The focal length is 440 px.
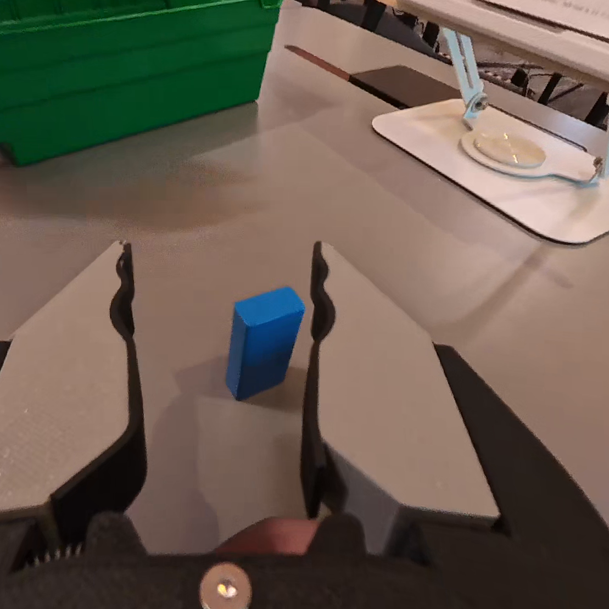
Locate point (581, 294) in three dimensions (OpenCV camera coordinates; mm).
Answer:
(180, -9, 341)

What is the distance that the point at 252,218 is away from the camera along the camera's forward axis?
33.3 centimetres

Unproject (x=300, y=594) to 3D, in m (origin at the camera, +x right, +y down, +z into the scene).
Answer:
(-0.001, 0.032, 0.052)

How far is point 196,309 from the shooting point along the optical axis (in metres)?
0.262

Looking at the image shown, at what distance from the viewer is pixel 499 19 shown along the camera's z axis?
0.313 meters

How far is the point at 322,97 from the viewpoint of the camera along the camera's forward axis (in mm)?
508

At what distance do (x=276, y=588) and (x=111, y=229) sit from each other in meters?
0.291

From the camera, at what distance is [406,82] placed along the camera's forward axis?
0.575m

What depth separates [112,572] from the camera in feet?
0.161

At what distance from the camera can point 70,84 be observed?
12.30 inches

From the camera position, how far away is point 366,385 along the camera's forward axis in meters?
0.086

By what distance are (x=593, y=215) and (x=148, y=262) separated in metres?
0.362

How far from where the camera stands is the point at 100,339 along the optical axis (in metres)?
0.086

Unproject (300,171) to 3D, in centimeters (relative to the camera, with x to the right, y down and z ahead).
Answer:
(-0.9, -11.9, 39.1)
